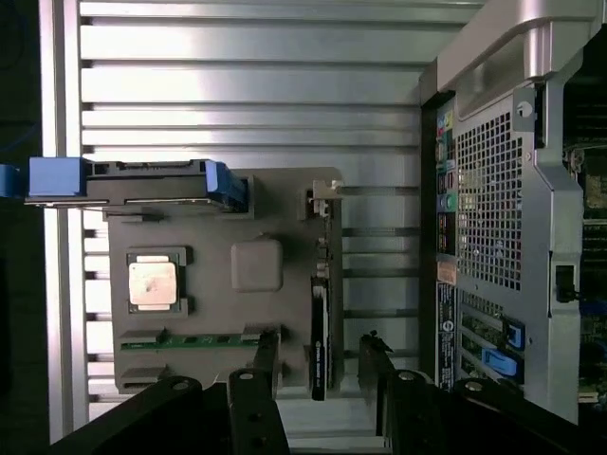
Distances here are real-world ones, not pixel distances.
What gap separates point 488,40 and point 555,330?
174mm

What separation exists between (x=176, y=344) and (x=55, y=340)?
0.419 feet

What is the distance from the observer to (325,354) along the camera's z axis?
0.284 m

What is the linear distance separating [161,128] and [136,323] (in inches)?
7.32

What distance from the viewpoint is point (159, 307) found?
338mm

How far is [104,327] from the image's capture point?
35.5cm

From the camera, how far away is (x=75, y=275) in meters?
0.353

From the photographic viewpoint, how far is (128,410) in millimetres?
85

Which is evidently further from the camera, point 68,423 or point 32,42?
point 32,42

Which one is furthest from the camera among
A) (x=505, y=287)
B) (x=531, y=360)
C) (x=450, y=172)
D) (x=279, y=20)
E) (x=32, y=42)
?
(x=32, y=42)

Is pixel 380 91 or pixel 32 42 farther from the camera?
pixel 32 42

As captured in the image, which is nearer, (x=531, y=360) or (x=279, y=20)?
(x=531, y=360)

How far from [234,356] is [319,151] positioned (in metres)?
0.212

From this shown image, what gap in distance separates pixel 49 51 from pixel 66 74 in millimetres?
26

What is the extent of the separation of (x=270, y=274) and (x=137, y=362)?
21.7cm

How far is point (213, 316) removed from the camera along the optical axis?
353 millimetres

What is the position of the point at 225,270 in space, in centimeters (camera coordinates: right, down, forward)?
(-7.3, 3.7, 35.3)

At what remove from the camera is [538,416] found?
0.275ft

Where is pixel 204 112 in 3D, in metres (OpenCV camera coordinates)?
(-0.094, -0.114, 0.355)

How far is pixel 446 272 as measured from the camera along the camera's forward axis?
0.329m

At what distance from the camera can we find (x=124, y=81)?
352mm

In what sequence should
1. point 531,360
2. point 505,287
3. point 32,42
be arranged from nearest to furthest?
point 531,360 < point 505,287 < point 32,42

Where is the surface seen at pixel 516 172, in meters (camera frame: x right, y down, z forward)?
(0.130, -0.036, 0.225)
